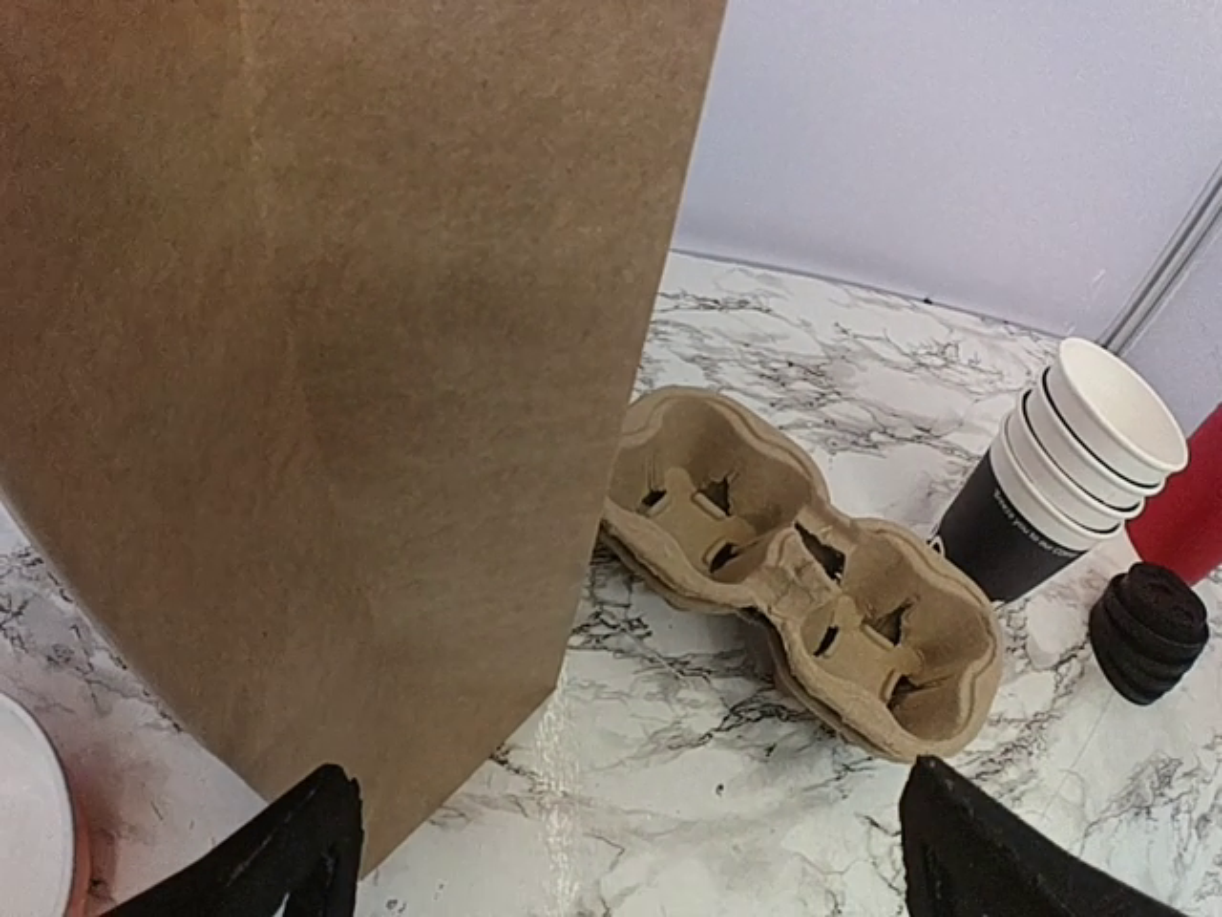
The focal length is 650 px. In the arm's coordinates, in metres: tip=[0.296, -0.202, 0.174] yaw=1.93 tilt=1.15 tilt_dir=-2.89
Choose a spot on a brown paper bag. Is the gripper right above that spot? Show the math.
Brown paper bag: at (379, 214)
Going straight down, the gripper lands at: (528, 878)
Error right in the image ≈ -0.049 m
Error up in the image ≈ 0.056 m
Image right, in the arm's axes = (cos(yaw), sin(yaw)) = (cos(1.93), sin(1.93)) = (-0.352, 0.936)
Image up, in the arm's axes = (-sin(yaw), cos(yaw)) = (-0.936, -0.352)
Move = error right × image right + error up × image up = -0.049 × (-0.352, 0.936) + 0.056 × (-0.936, -0.352) = (-0.035, -0.066) m
New position = tip + move = (0.296, -0.202) + (-0.035, -0.066) = (0.261, -0.268) m
Length of the move = √((-0.035)² + (-0.066)²) = 0.075 m
Lined up (within 0.02 m)? 0.075 ≥ 0.02, so no
